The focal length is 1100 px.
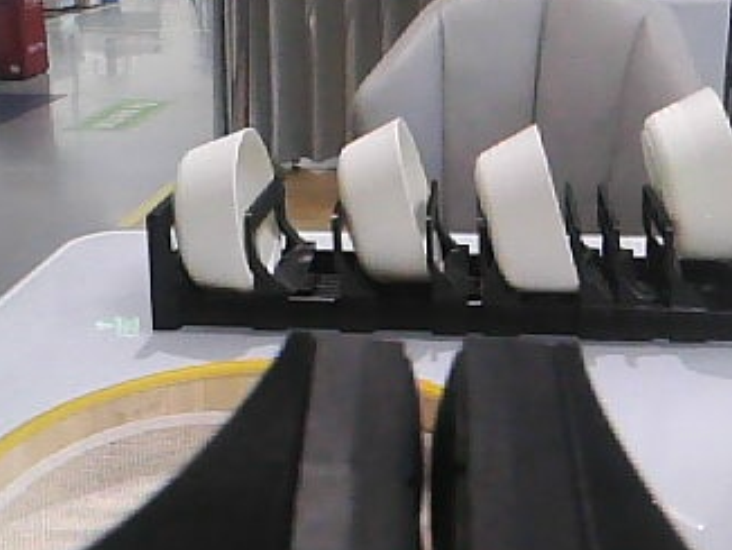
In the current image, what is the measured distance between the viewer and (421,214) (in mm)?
751

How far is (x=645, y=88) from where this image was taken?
1.459 metres

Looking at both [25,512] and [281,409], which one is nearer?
[281,409]

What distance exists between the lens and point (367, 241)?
2.366ft

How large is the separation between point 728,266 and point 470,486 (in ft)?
2.129

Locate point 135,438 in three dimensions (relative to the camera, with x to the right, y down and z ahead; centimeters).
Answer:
(-10.2, 7.2, 50.9)

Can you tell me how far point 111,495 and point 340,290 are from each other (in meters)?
0.268

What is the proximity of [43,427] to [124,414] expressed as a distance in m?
0.040

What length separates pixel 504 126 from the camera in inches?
62.07

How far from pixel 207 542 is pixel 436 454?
0.032 metres

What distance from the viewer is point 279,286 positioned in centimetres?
73.3

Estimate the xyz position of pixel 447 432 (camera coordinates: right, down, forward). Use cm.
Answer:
(0.8, 1.5, 10.4)

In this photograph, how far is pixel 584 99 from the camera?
1.527 meters

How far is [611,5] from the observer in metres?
1.517

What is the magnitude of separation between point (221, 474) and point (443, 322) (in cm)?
62.9

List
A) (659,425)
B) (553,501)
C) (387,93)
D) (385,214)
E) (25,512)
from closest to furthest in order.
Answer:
(553,501)
(25,512)
(659,425)
(385,214)
(387,93)

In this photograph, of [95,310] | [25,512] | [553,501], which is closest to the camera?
[553,501]

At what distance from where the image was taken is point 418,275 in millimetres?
728

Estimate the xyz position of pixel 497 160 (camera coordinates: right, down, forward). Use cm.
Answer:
(8.5, -7.4, 70.9)

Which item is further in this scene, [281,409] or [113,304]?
[113,304]

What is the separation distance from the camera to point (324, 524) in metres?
0.086

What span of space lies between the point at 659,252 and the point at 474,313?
5.56 inches

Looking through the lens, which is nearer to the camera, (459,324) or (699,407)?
(699,407)
